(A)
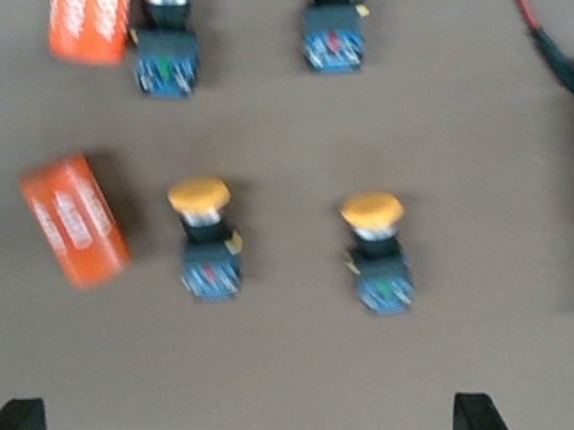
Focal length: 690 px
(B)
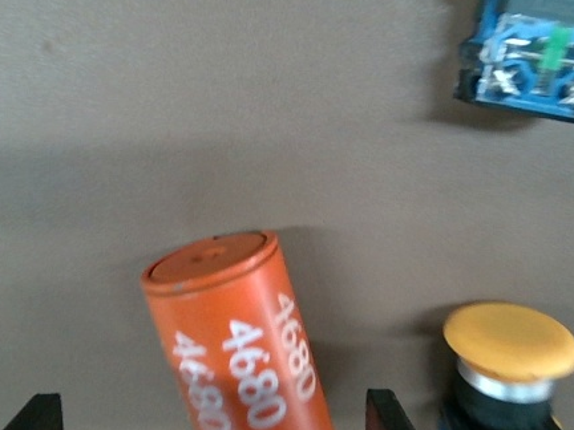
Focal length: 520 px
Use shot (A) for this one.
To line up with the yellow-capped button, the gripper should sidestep right.
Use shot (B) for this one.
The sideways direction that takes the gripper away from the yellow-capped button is left.
